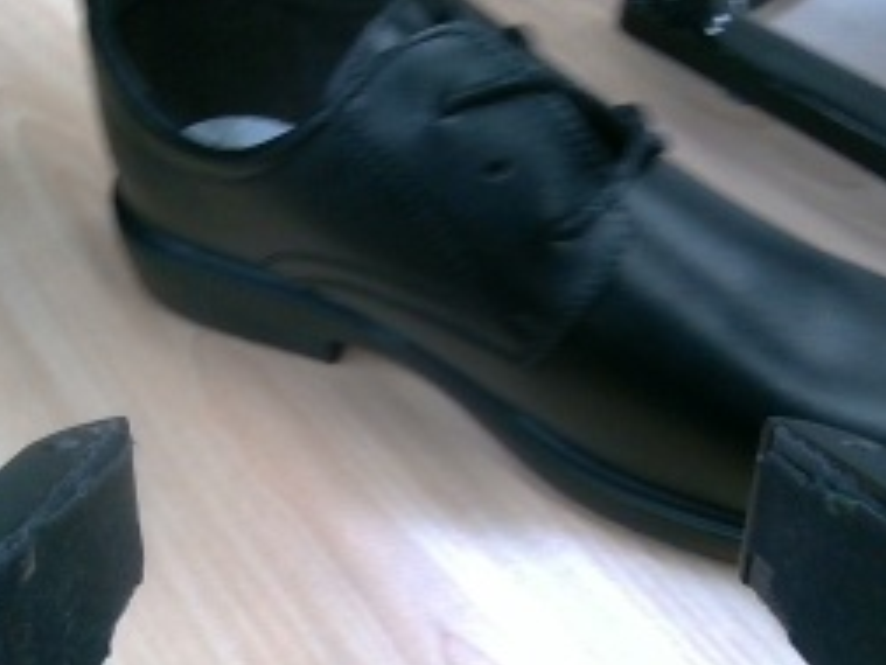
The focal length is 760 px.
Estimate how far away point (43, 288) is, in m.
0.273
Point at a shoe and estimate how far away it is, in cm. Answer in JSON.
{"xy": [390, 197], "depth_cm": 17.4}
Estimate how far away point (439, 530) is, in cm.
21.7
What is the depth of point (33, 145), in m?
0.314
